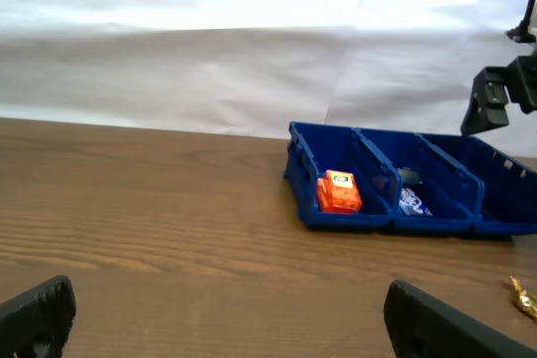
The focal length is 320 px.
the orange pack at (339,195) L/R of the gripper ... Right
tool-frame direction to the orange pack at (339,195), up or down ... Down
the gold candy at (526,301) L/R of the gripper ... Right
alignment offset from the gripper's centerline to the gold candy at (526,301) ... 29 cm to the right; 17 cm down
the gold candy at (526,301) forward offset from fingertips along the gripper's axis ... 17 cm
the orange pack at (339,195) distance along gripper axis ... 28 cm
